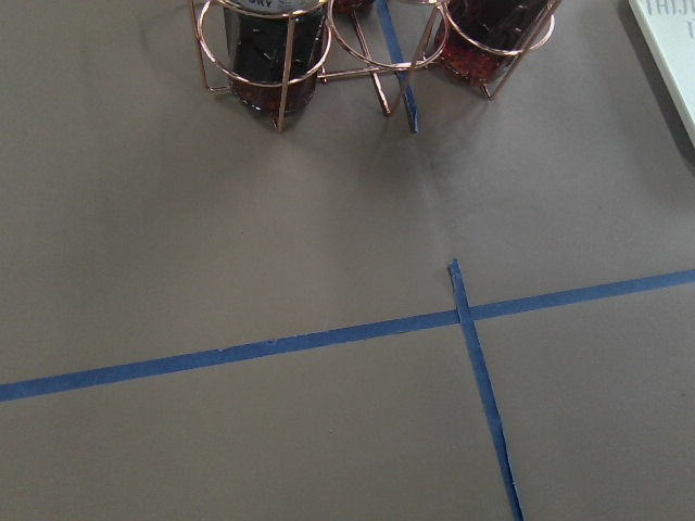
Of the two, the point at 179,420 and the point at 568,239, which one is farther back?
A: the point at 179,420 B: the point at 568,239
B
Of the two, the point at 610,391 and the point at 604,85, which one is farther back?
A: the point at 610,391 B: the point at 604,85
B
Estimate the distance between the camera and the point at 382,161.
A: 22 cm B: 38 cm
B
